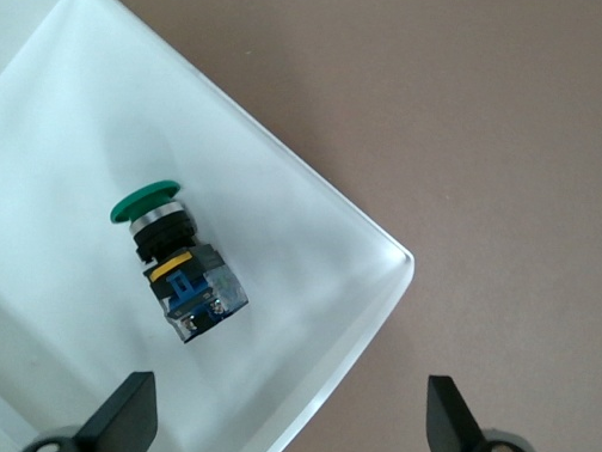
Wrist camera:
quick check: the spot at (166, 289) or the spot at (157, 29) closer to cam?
the spot at (166, 289)
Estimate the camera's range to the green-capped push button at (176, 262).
9.1 in
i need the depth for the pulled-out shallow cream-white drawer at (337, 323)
10.1 in
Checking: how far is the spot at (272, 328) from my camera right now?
10.4 in
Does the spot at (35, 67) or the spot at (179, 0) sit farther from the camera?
the spot at (179, 0)
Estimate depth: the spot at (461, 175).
12.2 in
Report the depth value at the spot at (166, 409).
10.9 in
